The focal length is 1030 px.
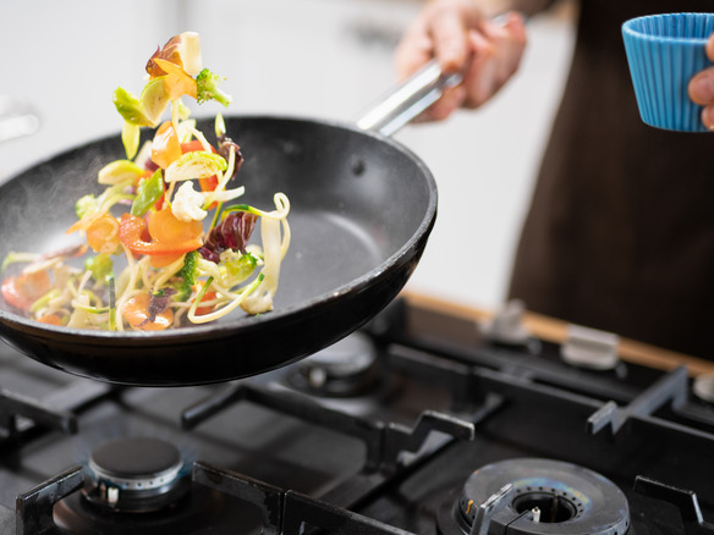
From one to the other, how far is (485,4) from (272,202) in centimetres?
54

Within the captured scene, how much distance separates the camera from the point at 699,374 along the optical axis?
1.05 m

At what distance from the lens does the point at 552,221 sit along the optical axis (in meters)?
1.50

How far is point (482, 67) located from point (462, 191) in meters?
1.37

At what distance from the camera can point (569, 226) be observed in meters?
1.49

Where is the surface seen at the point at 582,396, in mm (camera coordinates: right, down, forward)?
(209, 120, 965)

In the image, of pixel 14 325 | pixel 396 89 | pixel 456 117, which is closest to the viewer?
pixel 14 325

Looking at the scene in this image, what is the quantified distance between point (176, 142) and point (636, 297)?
881 mm

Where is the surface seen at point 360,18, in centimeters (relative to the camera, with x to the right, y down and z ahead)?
(1, -58, 238)

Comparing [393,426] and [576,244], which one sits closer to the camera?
[393,426]

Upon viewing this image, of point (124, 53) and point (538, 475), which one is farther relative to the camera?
point (124, 53)

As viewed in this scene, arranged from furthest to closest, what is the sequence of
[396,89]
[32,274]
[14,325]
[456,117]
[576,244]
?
[456,117]
[576,244]
[396,89]
[32,274]
[14,325]

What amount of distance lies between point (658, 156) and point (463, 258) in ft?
4.02

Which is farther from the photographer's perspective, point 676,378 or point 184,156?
point 676,378

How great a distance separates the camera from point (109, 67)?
9.07 ft

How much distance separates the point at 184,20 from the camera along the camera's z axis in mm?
2687

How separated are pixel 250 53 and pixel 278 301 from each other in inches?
74.6

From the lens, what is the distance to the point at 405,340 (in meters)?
1.06

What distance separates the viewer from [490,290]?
2.58 m

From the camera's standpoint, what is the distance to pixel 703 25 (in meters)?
0.75

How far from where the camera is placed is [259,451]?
0.87 m

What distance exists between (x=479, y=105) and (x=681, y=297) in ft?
1.47

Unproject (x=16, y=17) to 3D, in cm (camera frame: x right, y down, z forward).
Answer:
(-90, -66, 268)
